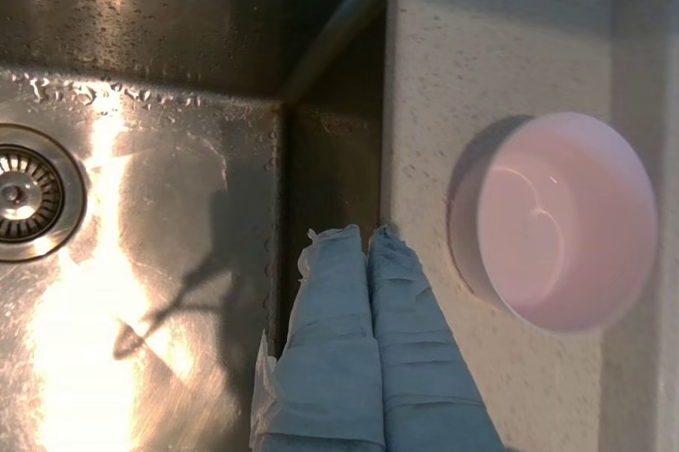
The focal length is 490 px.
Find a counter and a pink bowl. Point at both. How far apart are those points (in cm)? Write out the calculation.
Counter: pixel (508, 376), depth ≈ 31.0 cm
Pink bowl: pixel (558, 222), depth ≈ 30.9 cm
Gap in the image plane ≈ 10.4 cm
Depth gap = 31.0 - 30.9 = 0.1 cm
Distance = √(gap in the image plane² + depth gap²) = √(10.4² + 0.1²) = 10.4 cm
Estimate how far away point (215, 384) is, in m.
0.43
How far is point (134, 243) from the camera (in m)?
0.42
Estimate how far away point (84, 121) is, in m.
0.41
